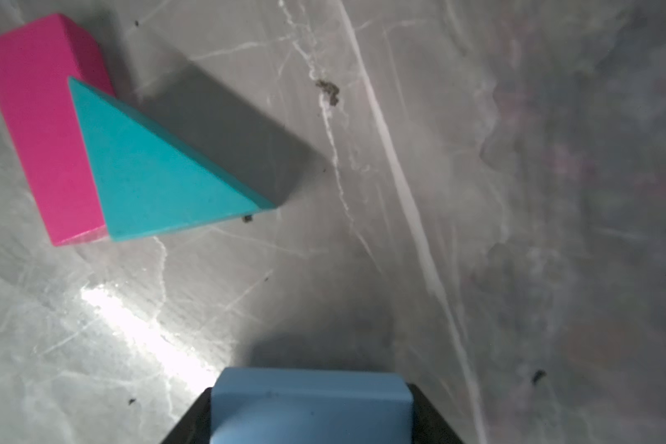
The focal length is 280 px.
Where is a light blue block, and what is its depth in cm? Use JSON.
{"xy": [312, 431], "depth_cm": 7.5}
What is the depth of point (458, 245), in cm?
10.1
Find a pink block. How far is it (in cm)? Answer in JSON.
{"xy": [49, 50], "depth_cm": 8.2}
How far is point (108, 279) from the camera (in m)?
0.104
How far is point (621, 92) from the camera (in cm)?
9.6
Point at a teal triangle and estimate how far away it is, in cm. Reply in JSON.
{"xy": [163, 189], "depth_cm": 7.3}
